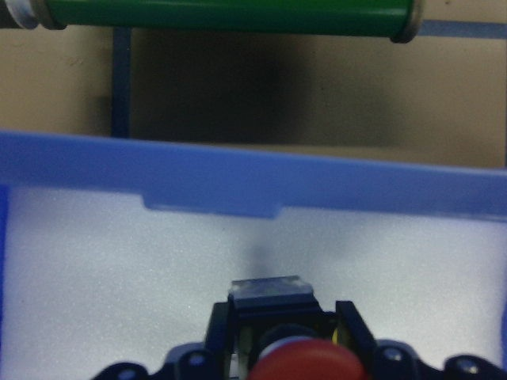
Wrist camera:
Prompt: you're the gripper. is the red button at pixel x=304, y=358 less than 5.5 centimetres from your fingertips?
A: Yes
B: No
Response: A

